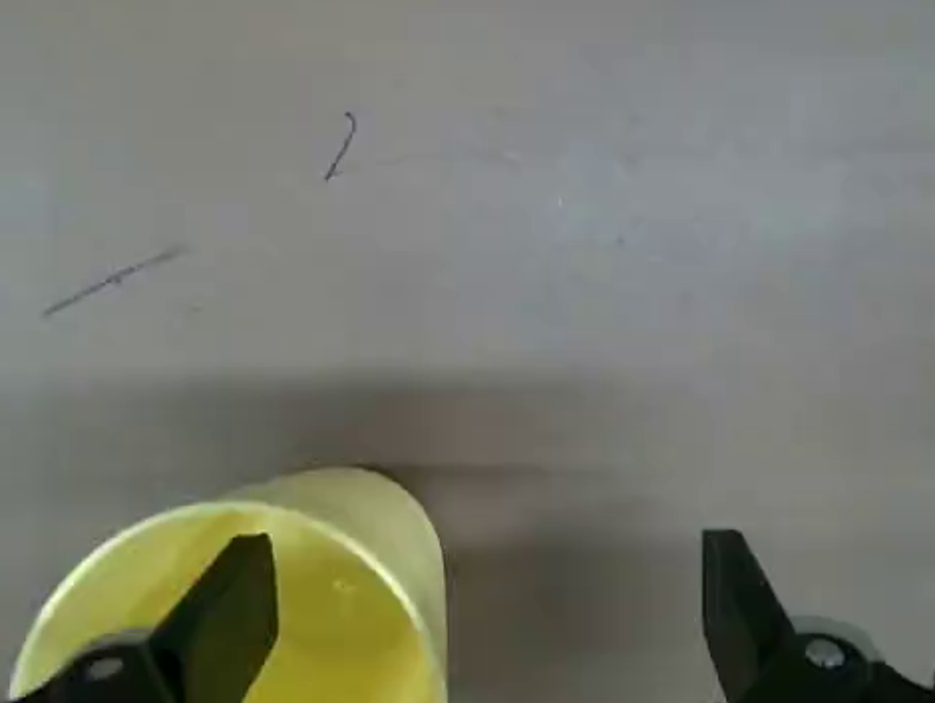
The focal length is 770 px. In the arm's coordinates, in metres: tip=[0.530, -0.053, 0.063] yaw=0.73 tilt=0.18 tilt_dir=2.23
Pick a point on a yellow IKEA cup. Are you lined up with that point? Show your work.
Yellow IKEA cup: pixel (357, 666)
Where the gripper would land: (505, 483)
Gap right in the image ≈ -0.038 m
Gap up in the image ≈ -0.044 m
Image right, in the arm's axes = (cos(yaw), sin(yaw)) = (cos(0.73), sin(0.73)) = (0.745, 0.667)
Image up, in the arm's axes = (-sin(yaw), cos(yaw)) = (-0.667, 0.745)
Move = gap right × image right + gap up × image up = -0.038 × (0.745, 0.667) + (-0.044) × (-0.667, 0.745) = (0.001, -0.058) m
Goal = tip + move = (0.530, -0.053) + (0.001, -0.058) = (0.531, -0.111) m
Length of the move = √(0.001² + (-0.058)²) = 0.058 m
Lined up (within 0.02 m)? 0.058 ≥ 0.02, so no
